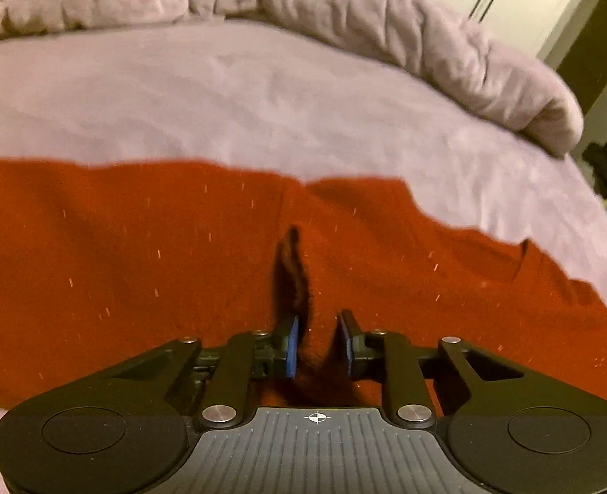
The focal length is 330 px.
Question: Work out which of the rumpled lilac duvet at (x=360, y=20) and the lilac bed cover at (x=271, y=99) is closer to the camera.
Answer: lilac bed cover

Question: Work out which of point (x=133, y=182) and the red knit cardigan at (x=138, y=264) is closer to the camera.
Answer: red knit cardigan at (x=138, y=264)

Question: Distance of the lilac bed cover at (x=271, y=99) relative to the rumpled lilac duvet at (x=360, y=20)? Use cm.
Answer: 34.5

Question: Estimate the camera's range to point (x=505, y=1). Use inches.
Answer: 45.9

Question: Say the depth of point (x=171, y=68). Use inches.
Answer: 13.4

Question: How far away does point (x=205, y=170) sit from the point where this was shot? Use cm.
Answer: 22.1

